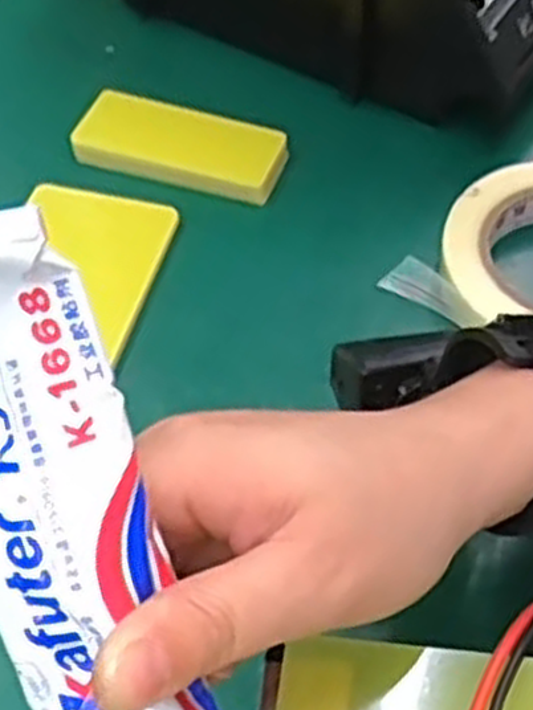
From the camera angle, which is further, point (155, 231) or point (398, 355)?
point (155, 231)

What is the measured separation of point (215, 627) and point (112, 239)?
293 millimetres

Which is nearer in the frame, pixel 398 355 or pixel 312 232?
pixel 398 355

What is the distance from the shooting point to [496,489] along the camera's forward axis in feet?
0.850

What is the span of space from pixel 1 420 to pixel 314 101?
0.359 m

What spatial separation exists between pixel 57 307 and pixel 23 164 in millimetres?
332

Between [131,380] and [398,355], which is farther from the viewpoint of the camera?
[131,380]

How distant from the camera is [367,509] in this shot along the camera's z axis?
0.767 feet

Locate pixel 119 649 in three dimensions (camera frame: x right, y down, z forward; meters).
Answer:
(-0.028, 0.058, 0.201)

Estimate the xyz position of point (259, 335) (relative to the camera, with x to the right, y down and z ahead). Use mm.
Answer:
(-3, -8, 454)

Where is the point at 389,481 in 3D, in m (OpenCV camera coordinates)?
(0.029, 0.030, 0.239)

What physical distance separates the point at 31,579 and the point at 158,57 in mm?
403

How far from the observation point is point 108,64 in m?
0.555

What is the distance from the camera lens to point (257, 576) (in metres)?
0.222

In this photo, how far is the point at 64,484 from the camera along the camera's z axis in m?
0.209

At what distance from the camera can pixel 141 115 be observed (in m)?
0.512

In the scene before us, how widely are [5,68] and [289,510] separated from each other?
15.87 inches

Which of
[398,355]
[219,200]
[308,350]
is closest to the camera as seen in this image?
[398,355]

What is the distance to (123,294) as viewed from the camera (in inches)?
18.68

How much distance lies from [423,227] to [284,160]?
0.252ft

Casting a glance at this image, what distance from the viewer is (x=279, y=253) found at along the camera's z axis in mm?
475

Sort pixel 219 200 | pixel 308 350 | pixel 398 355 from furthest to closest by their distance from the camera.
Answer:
pixel 219 200
pixel 308 350
pixel 398 355

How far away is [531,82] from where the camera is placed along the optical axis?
20.97 inches
